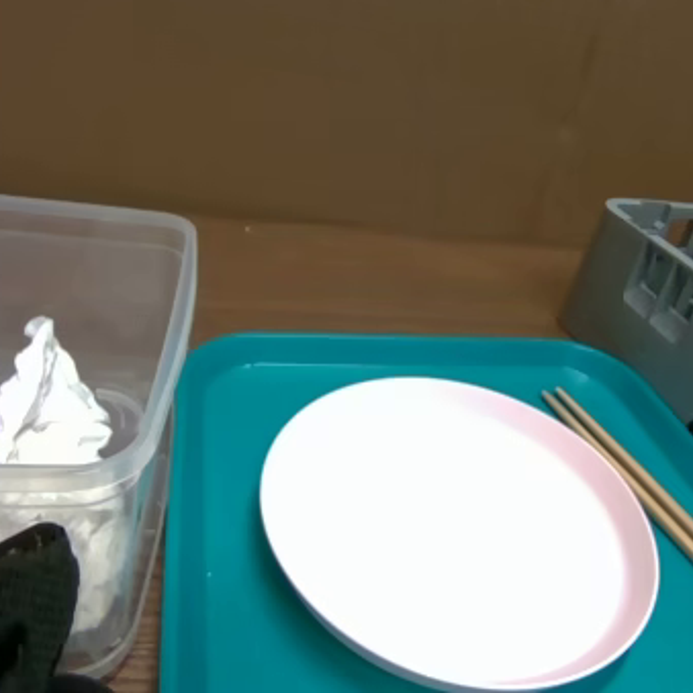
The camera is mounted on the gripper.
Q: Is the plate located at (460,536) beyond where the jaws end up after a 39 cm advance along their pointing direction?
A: no
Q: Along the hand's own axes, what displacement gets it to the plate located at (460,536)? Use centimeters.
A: 3.1 cm right, then 15.6 cm down, then 16.9 cm forward
